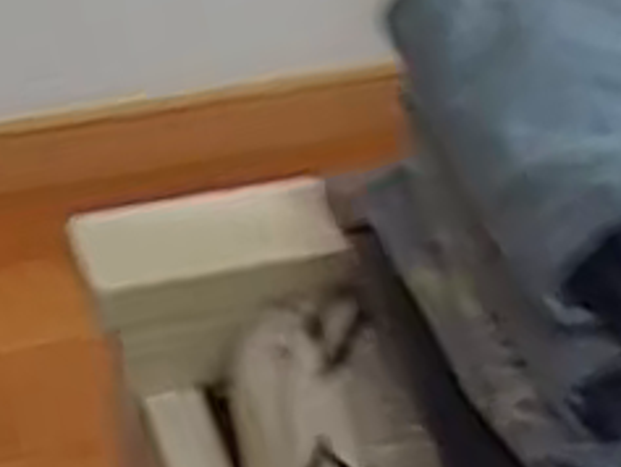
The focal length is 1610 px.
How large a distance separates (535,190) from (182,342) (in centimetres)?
22.6

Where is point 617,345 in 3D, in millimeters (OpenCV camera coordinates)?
(104, 38, 552)

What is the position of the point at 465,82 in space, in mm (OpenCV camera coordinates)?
(58, -57, 607)

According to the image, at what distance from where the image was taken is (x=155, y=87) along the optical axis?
1.511 metres

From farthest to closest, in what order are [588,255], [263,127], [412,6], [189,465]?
[263,127]
[189,465]
[412,6]
[588,255]

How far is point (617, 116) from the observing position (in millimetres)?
595

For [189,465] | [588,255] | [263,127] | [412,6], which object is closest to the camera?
[588,255]

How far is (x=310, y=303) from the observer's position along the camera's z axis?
2.411 ft

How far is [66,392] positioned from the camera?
1.342 meters

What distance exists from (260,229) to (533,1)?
0.176 m

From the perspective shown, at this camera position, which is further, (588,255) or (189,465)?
(189,465)

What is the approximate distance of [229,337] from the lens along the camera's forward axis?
0.735 m

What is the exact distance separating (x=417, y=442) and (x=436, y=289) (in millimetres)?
62

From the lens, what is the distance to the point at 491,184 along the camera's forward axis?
578mm

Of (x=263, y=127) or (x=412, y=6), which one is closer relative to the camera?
(x=412, y=6)

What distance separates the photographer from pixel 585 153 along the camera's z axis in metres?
0.572

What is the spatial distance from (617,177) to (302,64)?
1021 millimetres

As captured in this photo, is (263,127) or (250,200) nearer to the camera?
(250,200)

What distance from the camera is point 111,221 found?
0.737 m

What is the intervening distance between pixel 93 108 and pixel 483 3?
89.1 cm

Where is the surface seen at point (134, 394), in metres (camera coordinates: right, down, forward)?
(-0.080, 0.073, 0.734)

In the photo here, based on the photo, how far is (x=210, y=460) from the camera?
735mm

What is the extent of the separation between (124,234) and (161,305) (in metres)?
0.040
